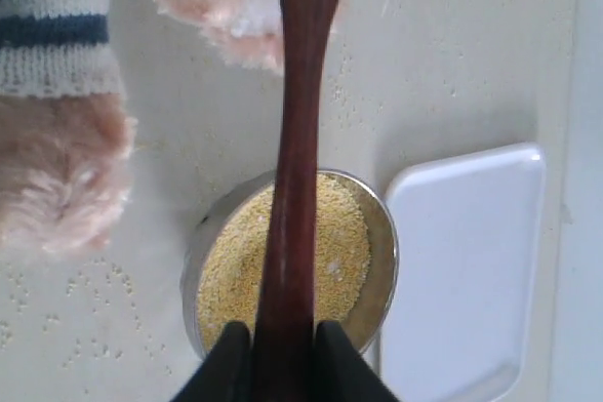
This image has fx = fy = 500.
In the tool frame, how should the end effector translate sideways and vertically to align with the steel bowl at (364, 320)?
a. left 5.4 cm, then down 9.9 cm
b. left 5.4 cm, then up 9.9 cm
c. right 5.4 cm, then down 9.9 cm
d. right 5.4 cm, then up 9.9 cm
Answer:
c
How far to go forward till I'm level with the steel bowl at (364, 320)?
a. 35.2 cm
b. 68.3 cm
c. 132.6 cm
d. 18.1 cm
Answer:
d
